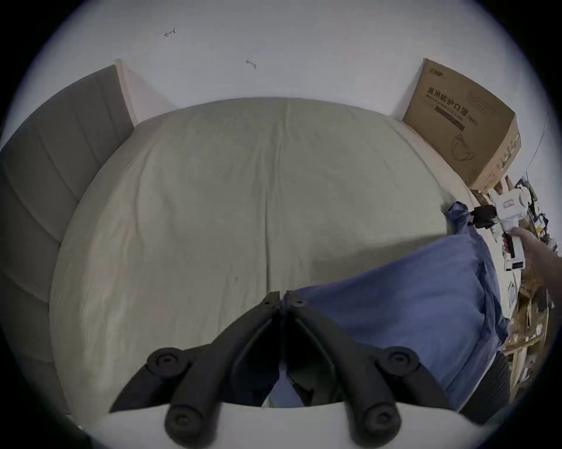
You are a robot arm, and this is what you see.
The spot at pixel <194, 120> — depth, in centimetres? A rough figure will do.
45 centimetres
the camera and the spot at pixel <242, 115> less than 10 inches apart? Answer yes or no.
No
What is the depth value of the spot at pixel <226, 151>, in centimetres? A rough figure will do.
33 centimetres
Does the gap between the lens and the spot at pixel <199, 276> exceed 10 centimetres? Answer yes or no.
Yes
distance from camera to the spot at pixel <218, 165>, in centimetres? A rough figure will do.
30 centimetres
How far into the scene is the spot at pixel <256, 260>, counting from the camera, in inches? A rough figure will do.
8 inches
